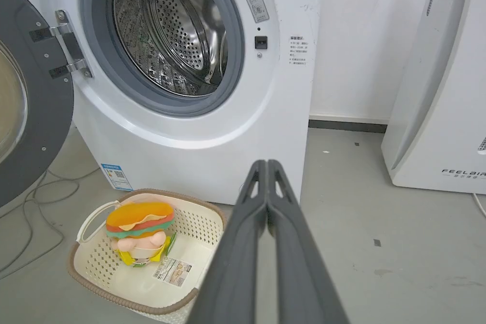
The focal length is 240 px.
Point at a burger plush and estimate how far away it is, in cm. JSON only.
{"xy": [138, 222], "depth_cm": 52.5}
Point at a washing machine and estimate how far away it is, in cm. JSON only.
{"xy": [172, 62], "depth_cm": 83.4}
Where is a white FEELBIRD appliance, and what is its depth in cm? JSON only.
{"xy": [480, 125], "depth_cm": 57.1}
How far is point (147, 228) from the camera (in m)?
0.536
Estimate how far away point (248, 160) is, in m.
0.581
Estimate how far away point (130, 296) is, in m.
0.536
